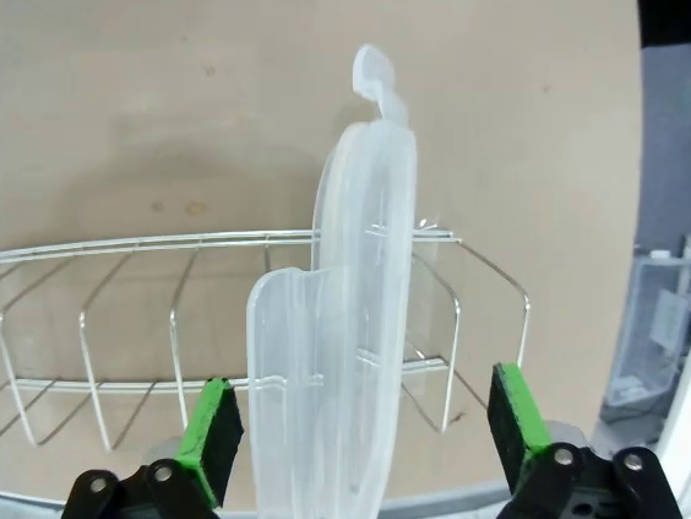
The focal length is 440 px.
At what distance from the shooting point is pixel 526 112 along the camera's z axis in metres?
0.26

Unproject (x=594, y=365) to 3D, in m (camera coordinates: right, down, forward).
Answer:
(0.202, 0.084, 0.316)

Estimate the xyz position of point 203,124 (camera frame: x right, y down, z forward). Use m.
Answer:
(-0.079, -0.075, 0.232)

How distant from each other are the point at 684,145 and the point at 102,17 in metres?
1.81

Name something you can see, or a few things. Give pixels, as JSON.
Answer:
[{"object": "wire rack", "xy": [112, 344]}, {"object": "spare clear lid", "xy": [355, 282]}]

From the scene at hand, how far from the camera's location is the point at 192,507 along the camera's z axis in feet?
0.25

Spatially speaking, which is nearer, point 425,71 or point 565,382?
point 425,71

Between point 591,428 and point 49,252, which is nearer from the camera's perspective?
point 49,252

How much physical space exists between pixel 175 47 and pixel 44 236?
13.7cm

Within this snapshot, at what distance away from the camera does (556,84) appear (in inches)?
10.15

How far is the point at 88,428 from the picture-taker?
10.24 inches

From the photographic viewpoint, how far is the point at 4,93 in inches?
8.02

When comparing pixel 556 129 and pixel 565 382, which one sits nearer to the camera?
pixel 556 129

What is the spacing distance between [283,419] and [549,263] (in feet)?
0.81

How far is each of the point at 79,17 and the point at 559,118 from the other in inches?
12.16

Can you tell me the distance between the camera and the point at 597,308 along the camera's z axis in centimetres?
30.3

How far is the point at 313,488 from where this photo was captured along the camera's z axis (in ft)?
0.35

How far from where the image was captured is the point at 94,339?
0.25 metres
